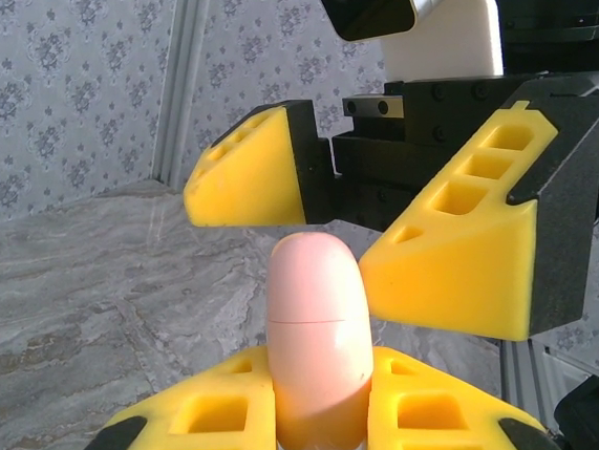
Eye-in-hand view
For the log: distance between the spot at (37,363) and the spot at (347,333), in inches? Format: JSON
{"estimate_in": 17.4}
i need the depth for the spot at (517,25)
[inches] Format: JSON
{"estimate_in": 7.2}
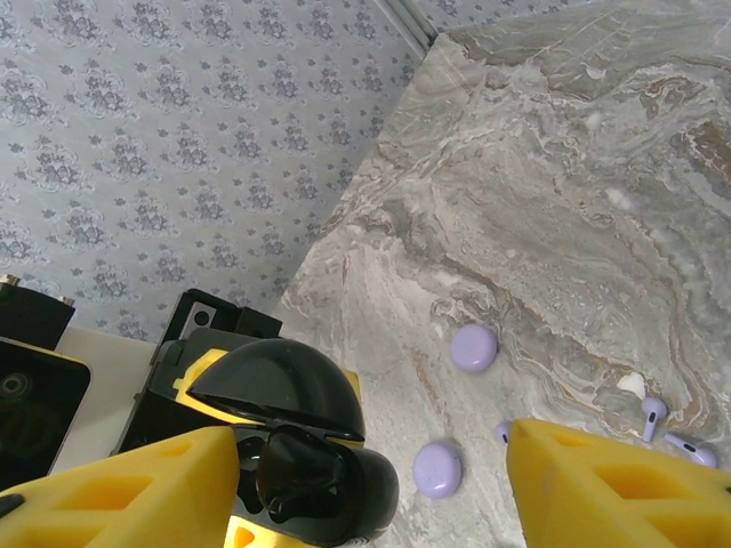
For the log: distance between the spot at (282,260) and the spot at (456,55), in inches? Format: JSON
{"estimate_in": 17.8}
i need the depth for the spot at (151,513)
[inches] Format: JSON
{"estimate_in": 2.4}
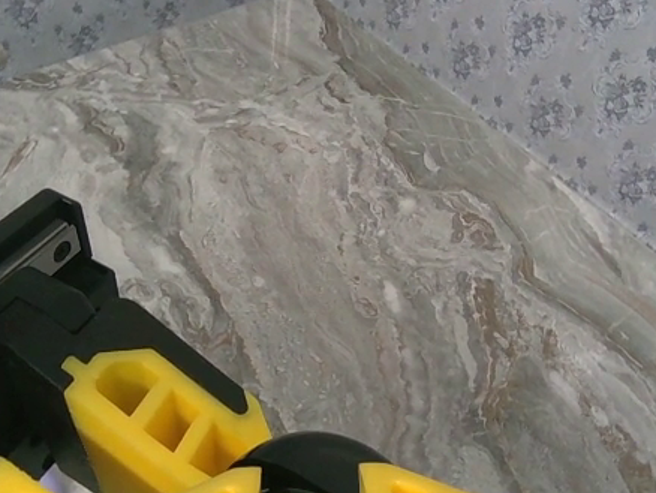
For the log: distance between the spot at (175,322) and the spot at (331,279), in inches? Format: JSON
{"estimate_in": 5.4}
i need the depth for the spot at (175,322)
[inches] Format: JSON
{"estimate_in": 18.0}
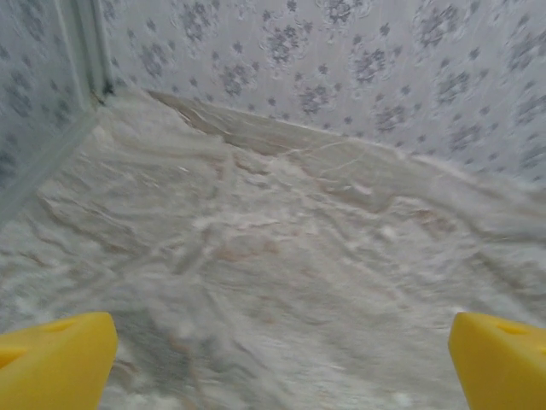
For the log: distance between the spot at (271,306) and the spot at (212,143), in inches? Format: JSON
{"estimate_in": 8.9}
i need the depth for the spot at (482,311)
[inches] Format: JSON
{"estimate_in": 13.0}
